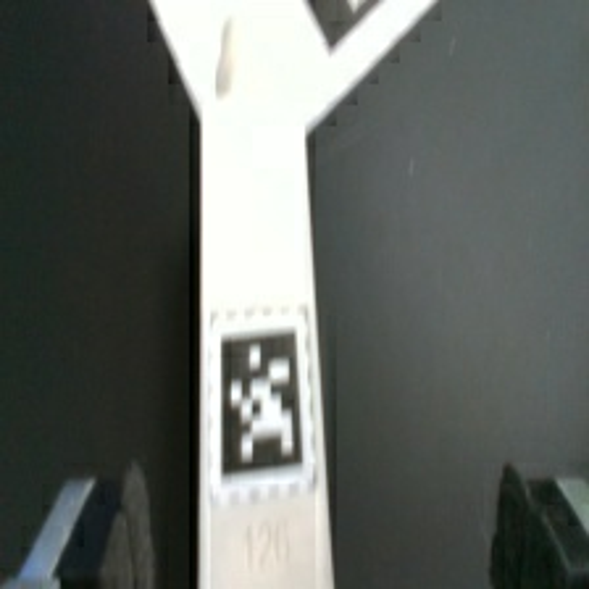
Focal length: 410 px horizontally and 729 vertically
Can you estimate how far the point at (74, 140) is from the point at (500, 450) in millimeters? Number only. -> 164
How far into the scene is the loose leg located at (259, 316), counting from the camera in millimeters? Number only. -> 110
How much distance separates the camera from the point at (500, 450) in millimeters? Number only. -> 136
How far from the point at (145, 209) is the loose leg located at (259, 316) in millimeters? Number only. -> 65
Estimate the camera's range to the point at (185, 119). I need it in millimeters. Number only. -> 164
How far does the camera sit from the point at (145, 209) in millimeters? Number only. -> 152
Tell me the distance between the camera and the point at (287, 372). I need it in millimeters. Number only. -> 107
